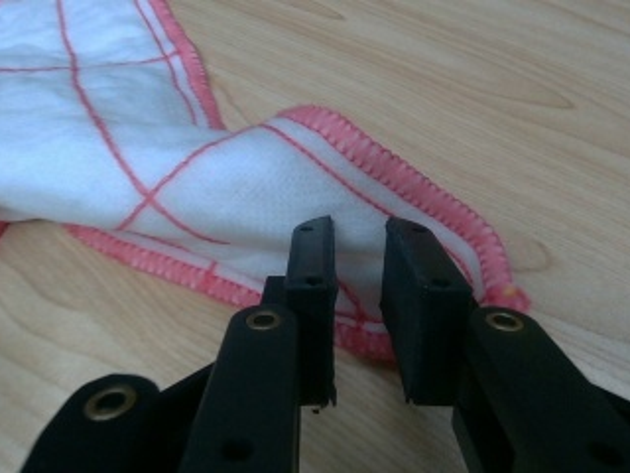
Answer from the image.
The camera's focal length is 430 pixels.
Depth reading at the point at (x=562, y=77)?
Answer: ~0.160 meters
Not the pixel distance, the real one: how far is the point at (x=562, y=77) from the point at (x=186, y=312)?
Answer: ~0.159 meters
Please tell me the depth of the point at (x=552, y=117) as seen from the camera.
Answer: ~0.152 meters
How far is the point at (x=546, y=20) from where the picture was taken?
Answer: ~0.176 meters
